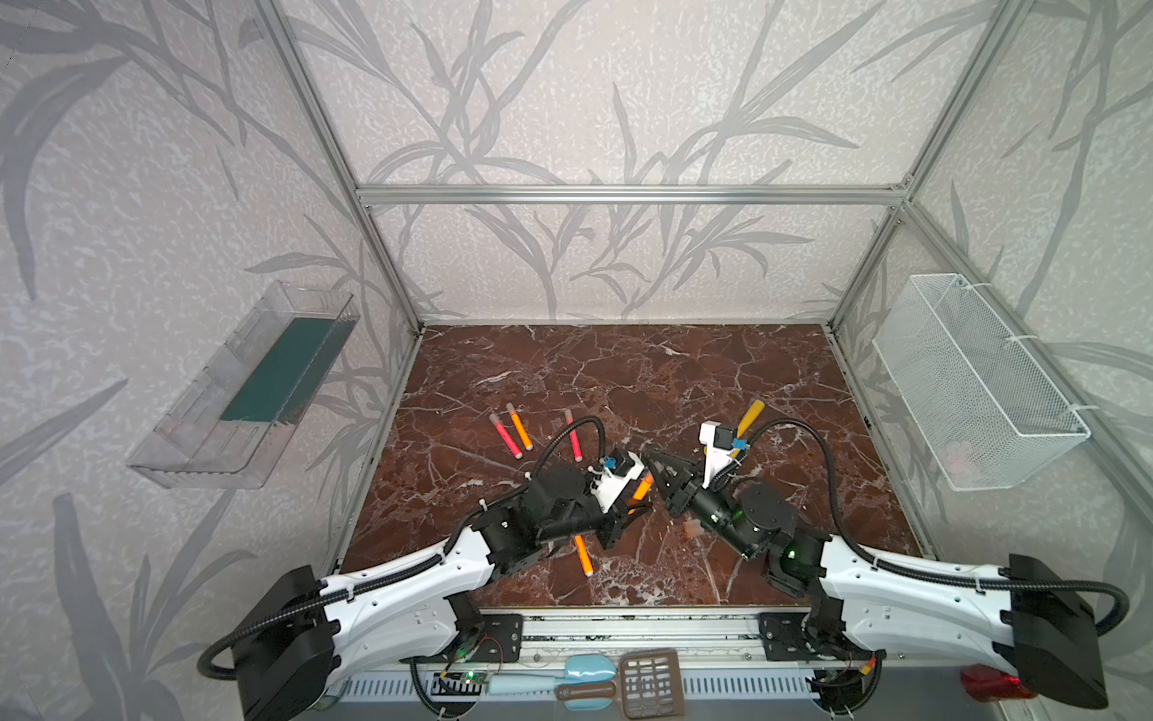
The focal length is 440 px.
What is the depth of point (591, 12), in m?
0.74
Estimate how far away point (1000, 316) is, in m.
0.73
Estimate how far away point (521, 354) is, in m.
1.17
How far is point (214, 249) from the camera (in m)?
0.64
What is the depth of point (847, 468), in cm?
96.1
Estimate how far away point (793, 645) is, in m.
0.74
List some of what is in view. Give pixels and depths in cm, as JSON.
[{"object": "orange pen beside red", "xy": [511, 408], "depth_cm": 105.0}, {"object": "white wire mesh basket", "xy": [992, 411], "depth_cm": 63.4}, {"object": "green circuit board", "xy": [445, 683], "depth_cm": 73.3}, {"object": "brown slotted spatula", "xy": [649, 685], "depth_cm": 71.5}]
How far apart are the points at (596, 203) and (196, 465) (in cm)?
84.5
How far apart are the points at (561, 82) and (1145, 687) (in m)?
1.24
